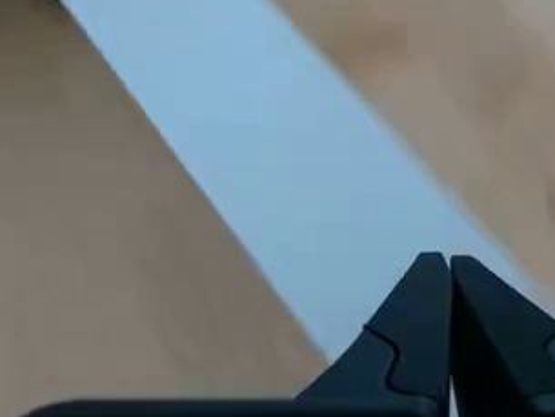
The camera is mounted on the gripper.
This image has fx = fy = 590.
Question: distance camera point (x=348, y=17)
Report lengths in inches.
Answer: 9.9 in

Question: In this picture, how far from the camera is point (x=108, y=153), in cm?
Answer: 24.1 cm

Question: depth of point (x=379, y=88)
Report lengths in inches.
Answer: 9.2 in

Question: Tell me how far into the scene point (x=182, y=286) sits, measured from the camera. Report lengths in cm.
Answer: 21.5 cm

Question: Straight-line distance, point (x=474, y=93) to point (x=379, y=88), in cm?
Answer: 3.8 cm

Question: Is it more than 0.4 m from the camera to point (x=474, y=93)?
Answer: no

